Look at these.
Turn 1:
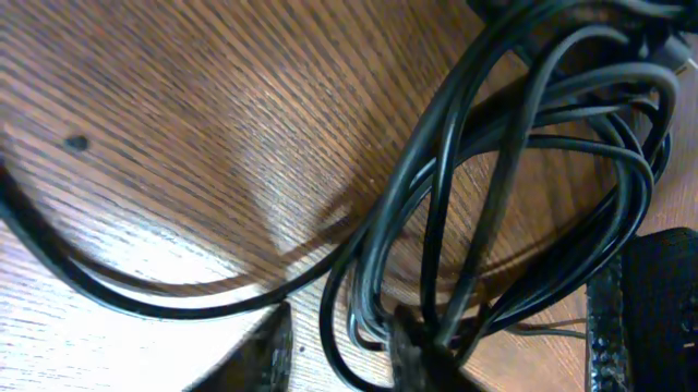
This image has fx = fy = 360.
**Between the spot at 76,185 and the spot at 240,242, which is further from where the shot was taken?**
The spot at 240,242

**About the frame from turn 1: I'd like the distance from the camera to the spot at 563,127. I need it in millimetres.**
Approximately 101 millimeters

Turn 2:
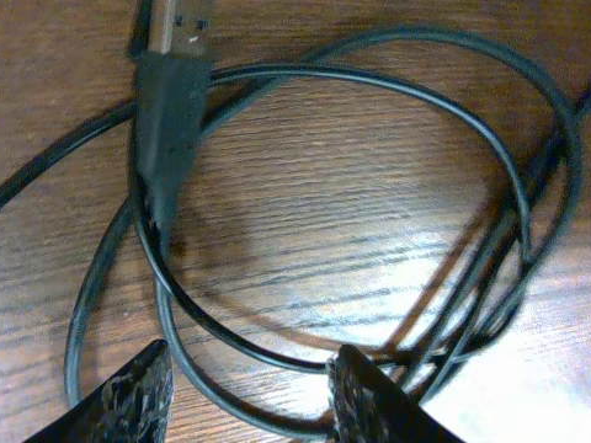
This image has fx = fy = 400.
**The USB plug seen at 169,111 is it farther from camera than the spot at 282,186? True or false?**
False

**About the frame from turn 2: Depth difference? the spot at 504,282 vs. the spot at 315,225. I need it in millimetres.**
Approximately 33 millimeters

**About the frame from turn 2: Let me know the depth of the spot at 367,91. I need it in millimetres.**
Approximately 113 millimeters

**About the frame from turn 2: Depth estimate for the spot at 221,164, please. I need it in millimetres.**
Approximately 103 millimeters

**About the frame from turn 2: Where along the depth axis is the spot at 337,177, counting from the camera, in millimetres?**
Approximately 116 millimeters

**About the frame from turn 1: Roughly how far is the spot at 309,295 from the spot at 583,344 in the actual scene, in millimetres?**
Approximately 229 millimeters

